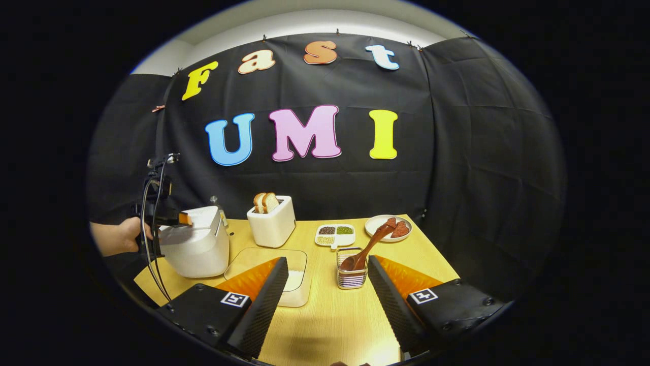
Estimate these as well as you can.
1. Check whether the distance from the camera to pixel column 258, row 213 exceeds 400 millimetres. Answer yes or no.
yes
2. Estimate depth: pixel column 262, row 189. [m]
0.83 metres
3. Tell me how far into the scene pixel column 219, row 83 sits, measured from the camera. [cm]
60 centimetres
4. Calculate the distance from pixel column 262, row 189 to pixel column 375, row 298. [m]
0.76 metres
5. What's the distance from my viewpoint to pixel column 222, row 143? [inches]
29 inches
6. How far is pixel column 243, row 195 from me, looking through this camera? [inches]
33 inches
